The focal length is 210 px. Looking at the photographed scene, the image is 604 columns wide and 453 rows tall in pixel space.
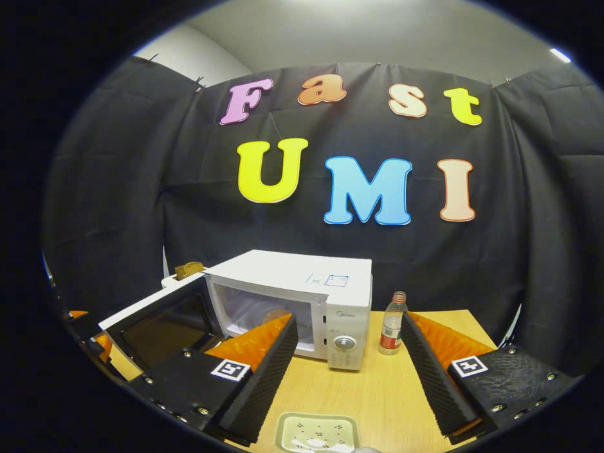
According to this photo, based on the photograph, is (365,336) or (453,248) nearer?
(365,336)

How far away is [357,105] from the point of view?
0.729 metres

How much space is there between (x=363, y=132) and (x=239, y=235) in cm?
72.1

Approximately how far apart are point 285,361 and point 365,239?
68.5 cm

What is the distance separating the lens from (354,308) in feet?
1.034

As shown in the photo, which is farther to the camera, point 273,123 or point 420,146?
point 273,123

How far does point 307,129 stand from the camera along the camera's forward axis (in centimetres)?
79.0

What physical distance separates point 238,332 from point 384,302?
1.822ft

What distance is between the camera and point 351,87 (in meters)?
0.733

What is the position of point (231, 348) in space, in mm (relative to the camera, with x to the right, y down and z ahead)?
(-45, 76, 93)

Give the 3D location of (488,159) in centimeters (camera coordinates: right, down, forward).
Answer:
(76.7, -34.7, 55.9)

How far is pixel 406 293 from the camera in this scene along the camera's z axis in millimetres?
681

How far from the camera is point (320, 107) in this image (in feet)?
2.533

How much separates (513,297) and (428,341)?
0.991 meters

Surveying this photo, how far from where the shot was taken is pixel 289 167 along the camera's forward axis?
2.664 ft

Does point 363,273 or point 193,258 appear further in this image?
point 193,258

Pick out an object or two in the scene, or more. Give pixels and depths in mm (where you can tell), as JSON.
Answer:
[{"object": "pale tray", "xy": [317, 435]}, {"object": "bottle", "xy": [392, 323], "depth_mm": 382}, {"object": "microwave", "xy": [294, 298], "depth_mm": 378}, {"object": "food", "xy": [273, 314]}]

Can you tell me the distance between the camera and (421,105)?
0.651 m
